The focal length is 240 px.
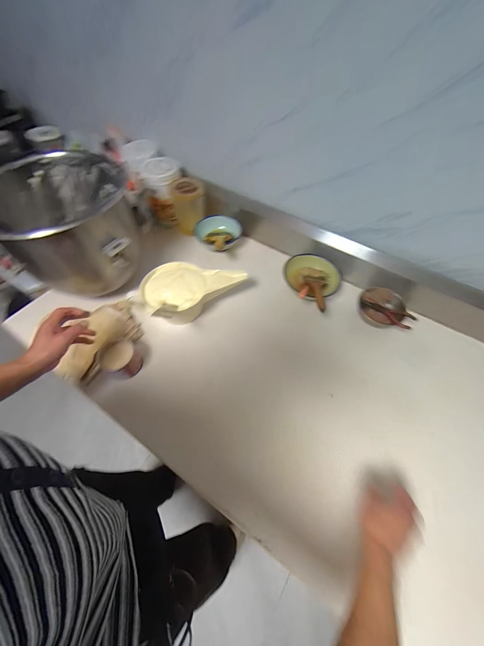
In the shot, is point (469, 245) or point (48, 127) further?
point (48, 127)

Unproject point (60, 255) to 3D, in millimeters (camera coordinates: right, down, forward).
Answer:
(-417, -155, 560)

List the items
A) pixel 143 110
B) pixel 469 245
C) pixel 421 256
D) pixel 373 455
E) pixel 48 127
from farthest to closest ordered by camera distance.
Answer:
1. pixel 48 127
2. pixel 143 110
3. pixel 421 256
4. pixel 469 245
5. pixel 373 455

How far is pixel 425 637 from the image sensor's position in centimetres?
42.1

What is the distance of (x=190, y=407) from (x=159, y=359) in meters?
0.160

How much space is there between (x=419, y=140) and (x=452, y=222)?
21.4 centimetres

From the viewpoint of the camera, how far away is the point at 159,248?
924 mm

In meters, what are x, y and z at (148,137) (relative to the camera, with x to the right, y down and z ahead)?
(-0.329, -0.655, 0.859)

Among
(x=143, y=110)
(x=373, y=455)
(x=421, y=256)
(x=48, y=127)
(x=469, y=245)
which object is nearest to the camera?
(x=373, y=455)

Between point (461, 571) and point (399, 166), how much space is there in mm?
853

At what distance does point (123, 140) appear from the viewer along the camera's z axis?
925 millimetres

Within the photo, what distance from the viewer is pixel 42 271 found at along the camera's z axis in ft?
1.982

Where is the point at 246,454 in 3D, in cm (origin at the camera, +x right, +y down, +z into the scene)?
(1.1, 30.7, 56.8)

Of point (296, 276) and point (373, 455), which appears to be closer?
point (373, 455)

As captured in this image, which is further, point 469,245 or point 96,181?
point 96,181

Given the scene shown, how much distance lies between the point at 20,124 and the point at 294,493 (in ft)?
5.724

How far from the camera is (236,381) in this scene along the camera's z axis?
2.191 ft

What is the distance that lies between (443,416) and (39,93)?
179.5cm

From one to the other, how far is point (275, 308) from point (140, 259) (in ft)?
1.844

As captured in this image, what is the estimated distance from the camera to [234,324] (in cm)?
73.1

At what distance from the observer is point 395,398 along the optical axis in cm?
61.5

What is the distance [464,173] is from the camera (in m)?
0.518

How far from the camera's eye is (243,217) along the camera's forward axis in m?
0.896
